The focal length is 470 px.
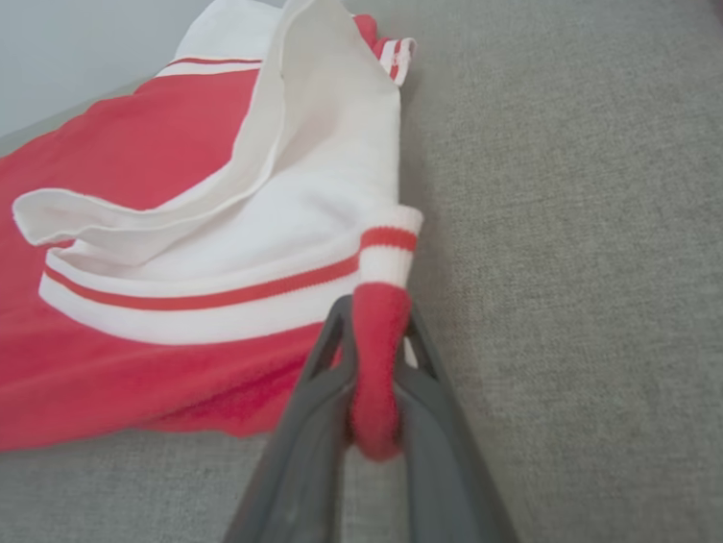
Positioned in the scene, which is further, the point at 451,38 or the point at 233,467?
the point at 451,38

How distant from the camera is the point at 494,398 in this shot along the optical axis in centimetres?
11.7

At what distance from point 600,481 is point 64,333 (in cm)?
17.0

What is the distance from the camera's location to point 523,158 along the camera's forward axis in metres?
0.150

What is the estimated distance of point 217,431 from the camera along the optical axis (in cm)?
13.8

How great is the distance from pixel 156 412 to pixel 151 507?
0.025 m

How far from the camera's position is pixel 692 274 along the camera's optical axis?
11.4 cm

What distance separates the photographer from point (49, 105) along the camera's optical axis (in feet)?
1.746

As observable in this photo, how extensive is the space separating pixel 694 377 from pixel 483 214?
70mm

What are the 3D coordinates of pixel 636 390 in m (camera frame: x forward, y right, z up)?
(0.106, 0.064, -0.028)

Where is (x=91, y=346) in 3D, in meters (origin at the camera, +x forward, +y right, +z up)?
(0.161, -0.089, -0.025)

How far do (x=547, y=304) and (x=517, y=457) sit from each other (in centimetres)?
4.0

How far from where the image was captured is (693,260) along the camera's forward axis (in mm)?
116

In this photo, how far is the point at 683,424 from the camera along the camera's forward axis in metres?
0.100

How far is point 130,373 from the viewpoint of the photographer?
0.149 meters

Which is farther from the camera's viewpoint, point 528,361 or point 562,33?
point 562,33

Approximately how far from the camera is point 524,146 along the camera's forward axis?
5.99 inches

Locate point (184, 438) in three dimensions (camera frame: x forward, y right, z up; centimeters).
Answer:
(14.1, -5.1, -4.9)

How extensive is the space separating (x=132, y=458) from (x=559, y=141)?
164 millimetres
